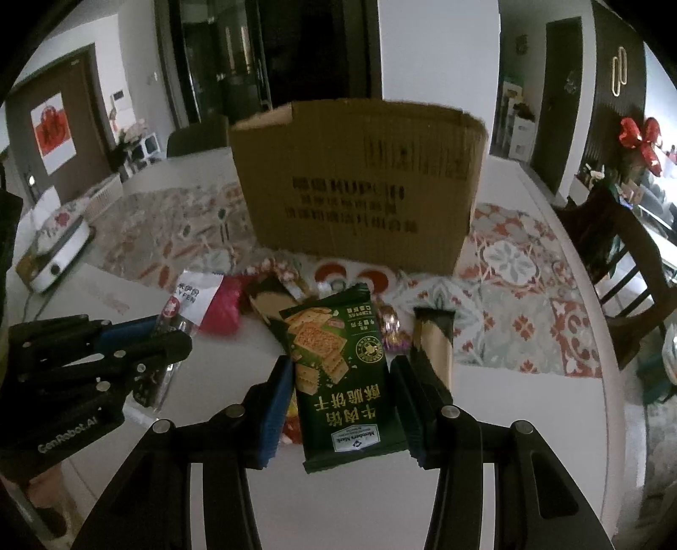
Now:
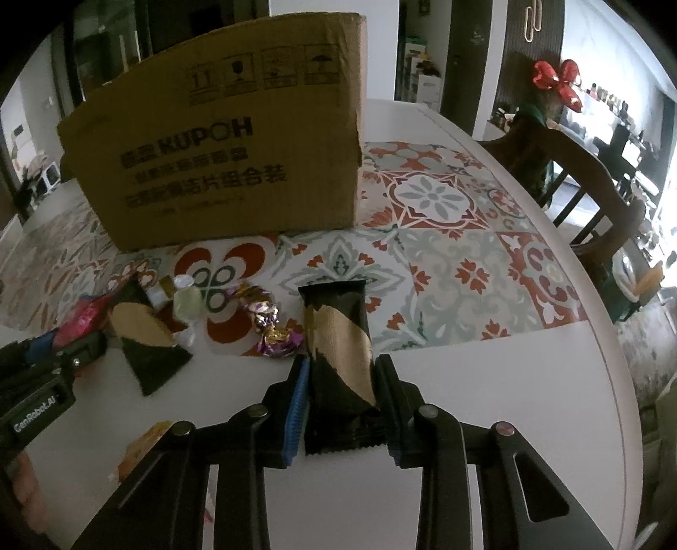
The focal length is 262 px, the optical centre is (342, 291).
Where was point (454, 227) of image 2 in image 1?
[520, 289]
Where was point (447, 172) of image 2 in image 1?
[525, 241]
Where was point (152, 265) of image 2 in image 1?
[294, 266]
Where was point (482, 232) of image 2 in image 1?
[539, 296]
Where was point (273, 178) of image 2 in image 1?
[408, 231]
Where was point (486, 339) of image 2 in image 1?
[522, 371]
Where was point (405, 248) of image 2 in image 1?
[483, 298]
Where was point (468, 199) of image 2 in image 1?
[535, 267]
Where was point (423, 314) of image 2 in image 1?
[485, 345]
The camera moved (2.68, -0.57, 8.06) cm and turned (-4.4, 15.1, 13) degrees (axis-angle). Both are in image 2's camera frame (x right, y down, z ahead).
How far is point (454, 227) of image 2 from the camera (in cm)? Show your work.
In image 1: (520, 289)
Lens distortion: too large to triangulate
Depth ≈ 19.5 cm
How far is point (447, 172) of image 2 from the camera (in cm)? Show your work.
In image 1: (525, 241)
Lens distortion: too large to triangulate
Depth ≈ 25.4 cm
